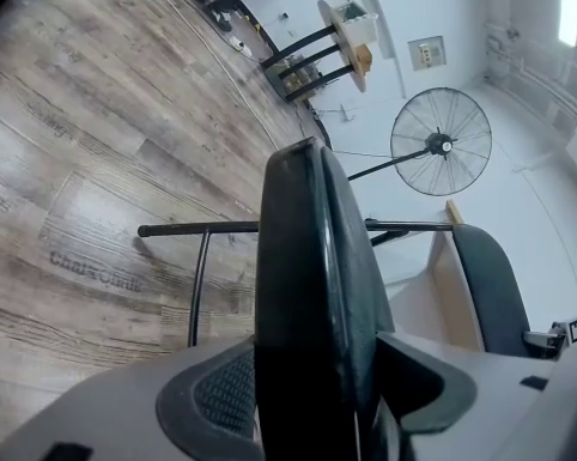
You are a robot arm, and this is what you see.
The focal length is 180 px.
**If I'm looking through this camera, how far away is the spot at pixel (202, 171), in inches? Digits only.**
24

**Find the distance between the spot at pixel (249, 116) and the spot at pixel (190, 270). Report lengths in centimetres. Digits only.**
92

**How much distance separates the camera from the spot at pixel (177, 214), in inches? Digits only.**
19

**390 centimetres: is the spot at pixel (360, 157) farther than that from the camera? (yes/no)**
No.

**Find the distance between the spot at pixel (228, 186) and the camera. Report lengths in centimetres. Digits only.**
69

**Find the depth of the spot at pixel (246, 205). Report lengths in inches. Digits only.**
29

